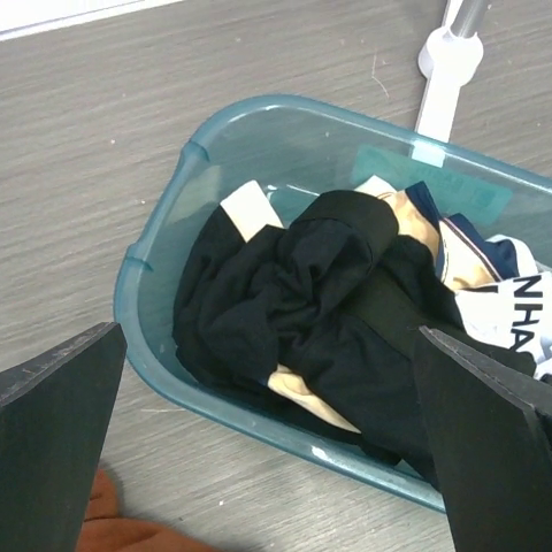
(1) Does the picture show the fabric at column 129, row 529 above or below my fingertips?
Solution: below
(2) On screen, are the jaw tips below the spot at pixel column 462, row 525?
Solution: no
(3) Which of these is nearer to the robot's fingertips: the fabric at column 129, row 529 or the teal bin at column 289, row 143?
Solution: fabric
